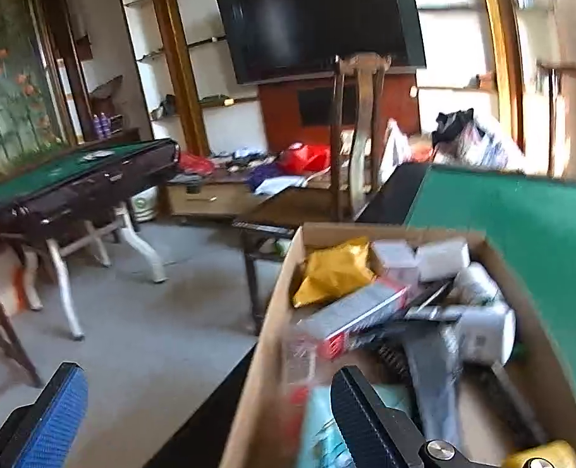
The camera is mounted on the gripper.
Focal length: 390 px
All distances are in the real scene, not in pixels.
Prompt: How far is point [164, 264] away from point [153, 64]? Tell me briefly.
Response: Roughly 165 centimetres.

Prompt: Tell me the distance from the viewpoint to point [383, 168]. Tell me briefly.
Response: Approximately 201 centimetres.

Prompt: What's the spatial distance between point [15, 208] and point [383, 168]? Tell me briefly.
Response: They're about 172 centimetres apart.

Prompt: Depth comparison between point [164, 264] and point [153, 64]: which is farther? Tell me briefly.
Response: Point [153, 64] is the farther one.

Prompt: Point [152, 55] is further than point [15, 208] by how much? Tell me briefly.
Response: About 155 centimetres.

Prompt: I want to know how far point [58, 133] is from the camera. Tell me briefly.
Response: That's 272 centimetres.

